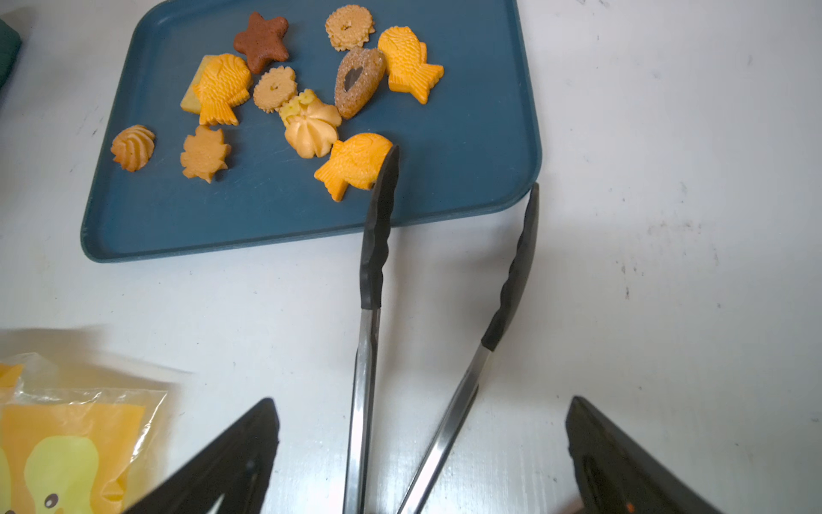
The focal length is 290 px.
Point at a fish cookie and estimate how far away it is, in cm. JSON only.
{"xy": [351, 164], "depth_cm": 21.1}
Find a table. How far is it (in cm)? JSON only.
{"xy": [667, 267], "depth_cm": 16.8}
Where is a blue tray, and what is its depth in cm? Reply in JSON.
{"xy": [467, 187], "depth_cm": 20.2}
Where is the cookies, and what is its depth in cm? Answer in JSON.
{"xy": [312, 132], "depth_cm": 22.5}
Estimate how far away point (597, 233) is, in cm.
18.1
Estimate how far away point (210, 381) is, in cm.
20.7
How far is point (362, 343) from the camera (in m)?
0.187
